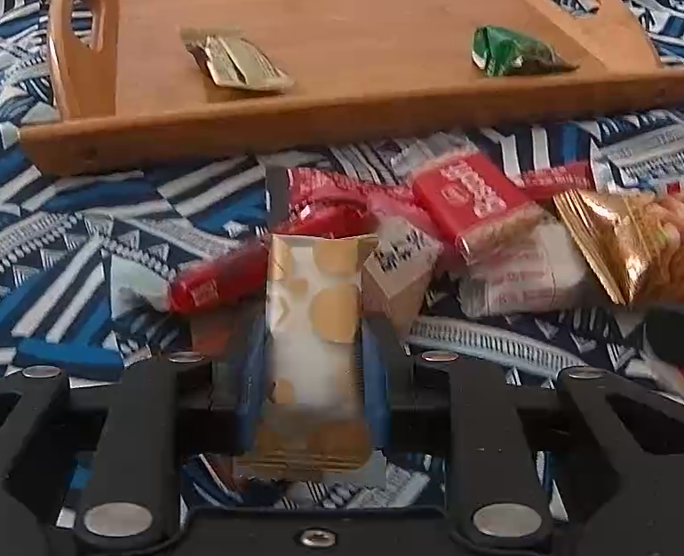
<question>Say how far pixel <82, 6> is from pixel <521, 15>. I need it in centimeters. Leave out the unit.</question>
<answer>30.6</answer>
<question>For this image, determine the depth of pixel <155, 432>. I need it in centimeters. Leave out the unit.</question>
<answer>8.0</answer>
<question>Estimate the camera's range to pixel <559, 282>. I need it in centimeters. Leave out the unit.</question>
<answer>23.2</answer>
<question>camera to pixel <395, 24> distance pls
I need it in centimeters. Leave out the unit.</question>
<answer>40.0</answer>
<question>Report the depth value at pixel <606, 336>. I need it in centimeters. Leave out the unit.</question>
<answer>23.2</answer>
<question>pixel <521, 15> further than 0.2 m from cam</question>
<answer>Yes</answer>
